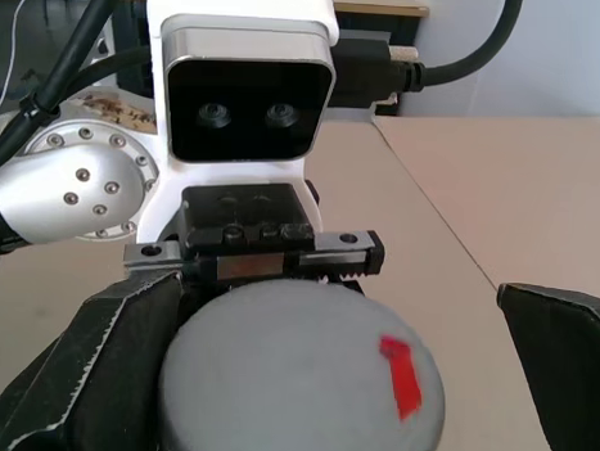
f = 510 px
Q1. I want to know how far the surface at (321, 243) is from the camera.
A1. 5.7 in.

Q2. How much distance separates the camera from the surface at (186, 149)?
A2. 5.6 in.

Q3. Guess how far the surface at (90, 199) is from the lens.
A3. 8.5 in.

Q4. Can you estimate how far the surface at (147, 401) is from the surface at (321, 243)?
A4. 3.1 in.

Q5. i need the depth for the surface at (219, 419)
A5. 2.9 in.

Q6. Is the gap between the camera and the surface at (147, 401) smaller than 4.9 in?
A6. Yes.

